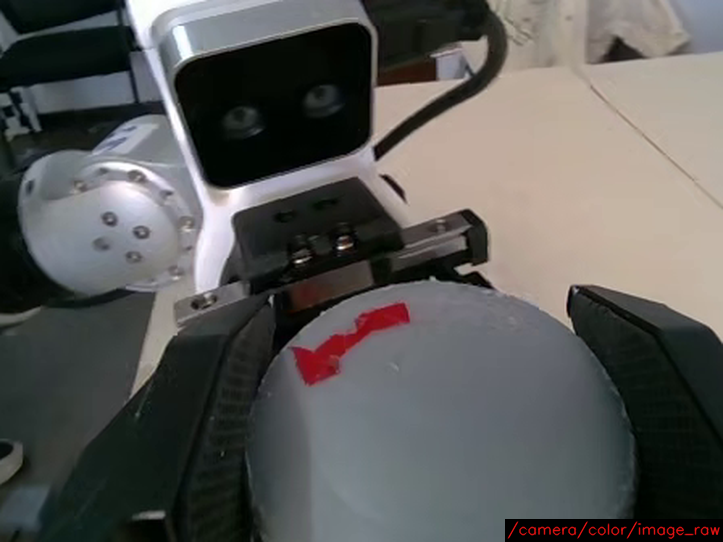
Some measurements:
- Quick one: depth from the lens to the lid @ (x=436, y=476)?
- The lid @ (x=436, y=476) sits 0.072m from the camera.
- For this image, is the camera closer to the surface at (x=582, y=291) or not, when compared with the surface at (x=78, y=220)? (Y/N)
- Y
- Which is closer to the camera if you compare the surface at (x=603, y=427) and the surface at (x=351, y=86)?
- Of the surface at (x=603, y=427) and the surface at (x=351, y=86), the camera is closer to the surface at (x=603, y=427).
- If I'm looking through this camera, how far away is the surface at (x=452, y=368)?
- The surface at (x=452, y=368) lies at roughly 0.082m from the camera.
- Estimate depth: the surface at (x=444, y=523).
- Looking through the camera, the surface at (x=444, y=523) is about 0.069m away.
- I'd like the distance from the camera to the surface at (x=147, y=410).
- The distance between the camera and the surface at (x=147, y=410) comes out to 0.069m.
